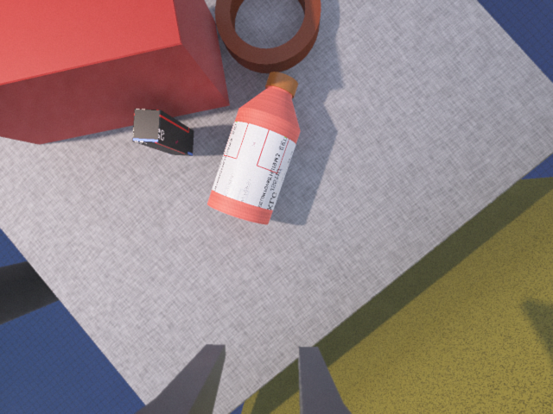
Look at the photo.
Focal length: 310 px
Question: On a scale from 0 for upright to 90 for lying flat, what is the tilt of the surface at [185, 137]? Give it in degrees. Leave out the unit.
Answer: 0

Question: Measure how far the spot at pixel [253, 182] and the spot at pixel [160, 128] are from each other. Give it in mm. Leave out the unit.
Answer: 91

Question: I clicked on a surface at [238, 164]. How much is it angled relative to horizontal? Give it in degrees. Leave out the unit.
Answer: 17

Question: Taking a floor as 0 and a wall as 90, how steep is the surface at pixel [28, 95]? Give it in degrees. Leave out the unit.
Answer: 90

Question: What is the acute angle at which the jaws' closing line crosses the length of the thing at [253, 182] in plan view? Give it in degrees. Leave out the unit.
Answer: 71

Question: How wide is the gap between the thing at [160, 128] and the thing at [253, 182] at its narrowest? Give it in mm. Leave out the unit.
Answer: 43

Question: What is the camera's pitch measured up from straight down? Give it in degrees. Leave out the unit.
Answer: 5

